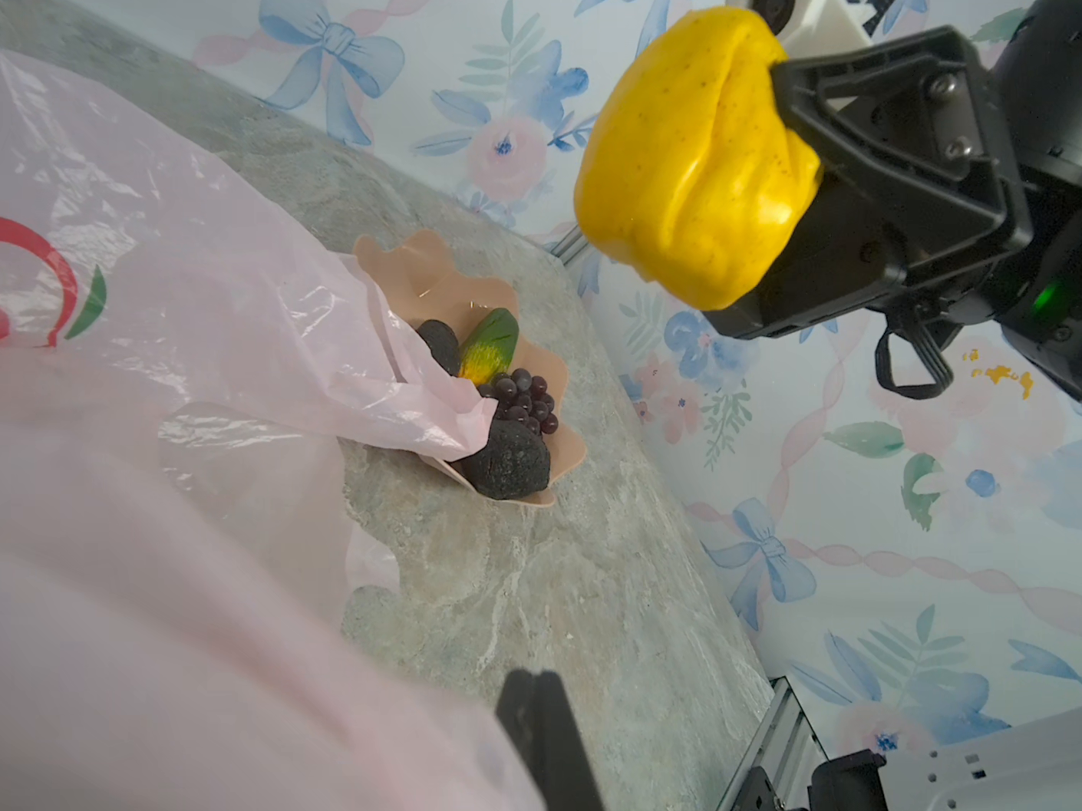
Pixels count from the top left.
**Question:** Suppose a depth-based mist overlay is applied to the picture. Which of the dark purple grapes located at [526, 399] or the yellow fruit located at [691, 161] would be hidden more by the mist?
**Answer:** The dark purple grapes

**Question:** To widen the gap between the dark purple grapes located at [526, 399] and the yellow fruit located at [691, 161] by moving only the dark purple grapes located at [526, 399], should it be shoved right or left in the image?
**Answer:** Left

**Question:** Suppose a depth sensor read the yellow fruit located at [691, 161] as exactly as far away as the dark purple grapes located at [526, 399], and the reading for the dark purple grapes located at [526, 399] was accurate. Was the reading for the yellow fruit located at [691, 161] too high or too low?
**Answer:** Too high

**Question:** Suppose the wrist-camera picture is spun 180 degrees. Of the dark purple grapes located at [526, 399] or the yellow fruit located at [691, 161], which ends up closer to the image's bottom?
**Answer:** The yellow fruit

**Question:** Put a dot at the midpoint of the yellow fruit located at [691, 161] and the dark purple grapes located at [526, 399]: is the yellow fruit located at [691, 161] to the dot's left or right?
**Answer:** Right

